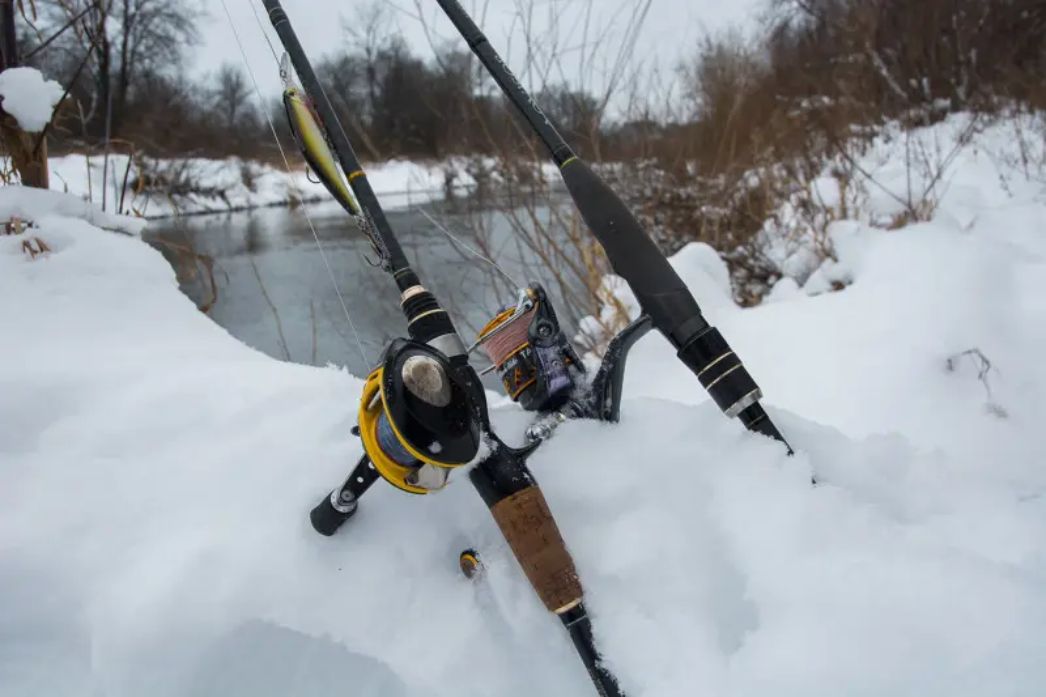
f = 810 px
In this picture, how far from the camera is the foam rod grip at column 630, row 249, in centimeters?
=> 53.4 centimetres
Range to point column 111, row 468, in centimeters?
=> 48.9 centimetres
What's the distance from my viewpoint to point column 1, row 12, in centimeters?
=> 77.2 centimetres
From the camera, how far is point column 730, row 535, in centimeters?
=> 44.1 centimetres
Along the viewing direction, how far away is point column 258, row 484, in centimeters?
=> 48.9 centimetres
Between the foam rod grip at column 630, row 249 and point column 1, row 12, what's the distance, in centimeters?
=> 67.0 centimetres
